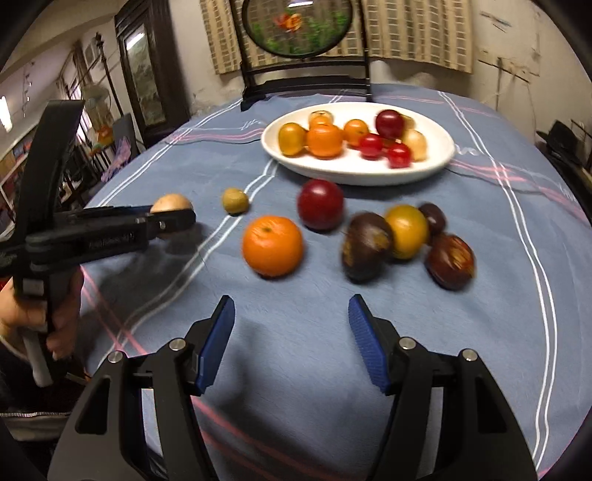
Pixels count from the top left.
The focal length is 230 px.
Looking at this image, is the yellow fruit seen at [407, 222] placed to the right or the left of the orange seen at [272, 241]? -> Right
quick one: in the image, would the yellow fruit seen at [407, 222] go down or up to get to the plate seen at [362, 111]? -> Up
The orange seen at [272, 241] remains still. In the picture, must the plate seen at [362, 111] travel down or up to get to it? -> Down
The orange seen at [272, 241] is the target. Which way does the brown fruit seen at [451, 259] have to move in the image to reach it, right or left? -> Left
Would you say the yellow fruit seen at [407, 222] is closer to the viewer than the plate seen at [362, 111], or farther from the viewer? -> Closer
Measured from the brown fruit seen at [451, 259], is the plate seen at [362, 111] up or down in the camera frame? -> Up
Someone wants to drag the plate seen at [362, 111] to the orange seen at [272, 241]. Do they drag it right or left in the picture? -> Left
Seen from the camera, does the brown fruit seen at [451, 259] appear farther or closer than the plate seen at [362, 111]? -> Closer
